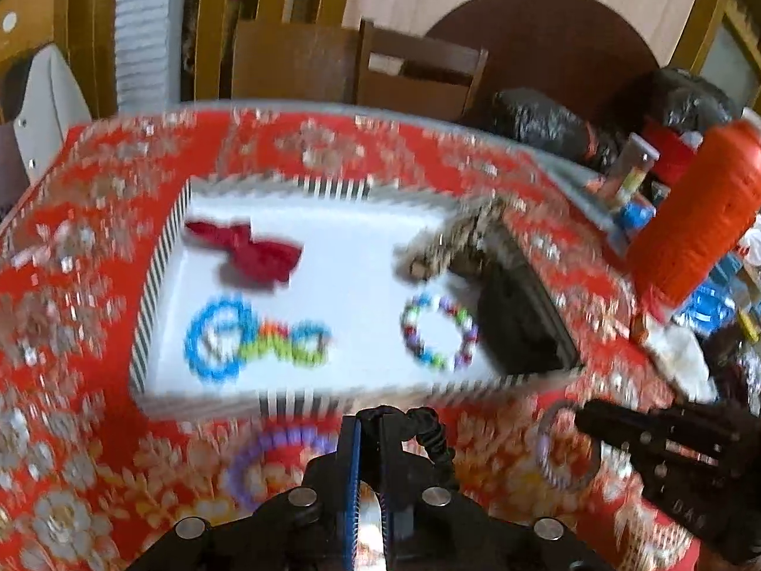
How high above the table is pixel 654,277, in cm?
Its height is 4.5 centimetres.

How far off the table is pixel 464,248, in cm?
Its height is 1.8 centimetres.

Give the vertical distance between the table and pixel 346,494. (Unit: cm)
Its height is 13.0 centimetres.

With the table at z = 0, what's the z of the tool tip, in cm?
The tips are 9.5 centimetres up.

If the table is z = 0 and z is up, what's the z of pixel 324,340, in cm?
Its height is 0.0 centimetres.

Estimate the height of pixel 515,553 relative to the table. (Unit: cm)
It's 14.6 centimetres up.

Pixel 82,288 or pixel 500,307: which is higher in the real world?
It's pixel 500,307.

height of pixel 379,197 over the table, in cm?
It's 2.5 centimetres up.

